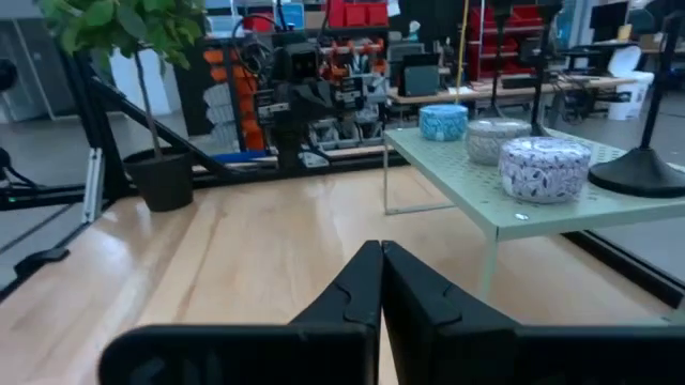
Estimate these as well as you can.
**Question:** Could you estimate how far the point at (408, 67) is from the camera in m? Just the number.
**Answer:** 2.28

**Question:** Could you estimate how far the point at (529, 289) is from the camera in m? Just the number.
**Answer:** 0.38

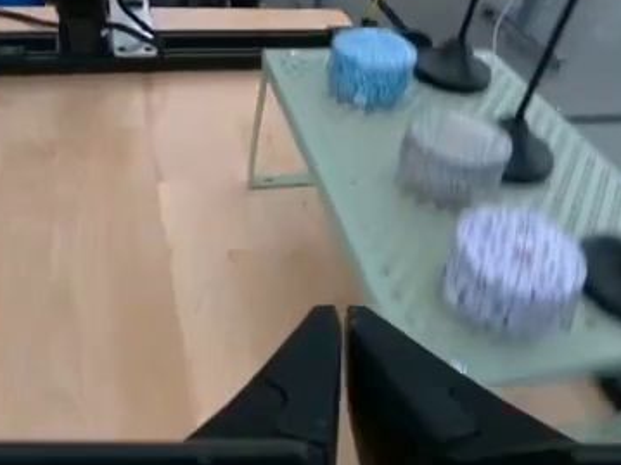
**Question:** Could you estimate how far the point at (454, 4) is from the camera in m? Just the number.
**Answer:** 3.32

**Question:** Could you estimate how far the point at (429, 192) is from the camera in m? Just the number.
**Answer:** 0.33

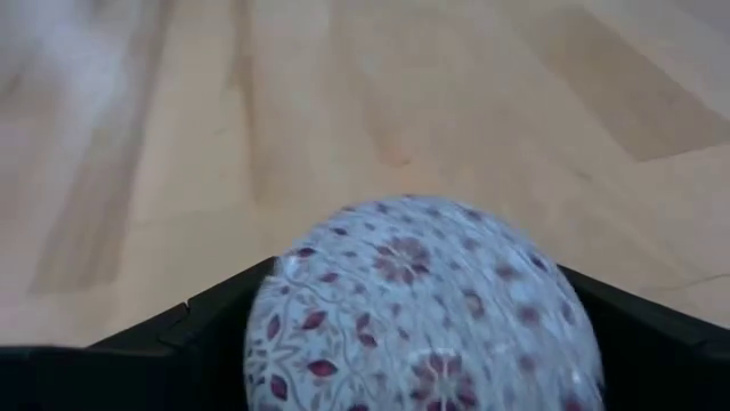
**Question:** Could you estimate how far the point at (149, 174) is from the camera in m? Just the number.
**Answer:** 0.15

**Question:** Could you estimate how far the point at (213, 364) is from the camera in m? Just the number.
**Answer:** 0.07

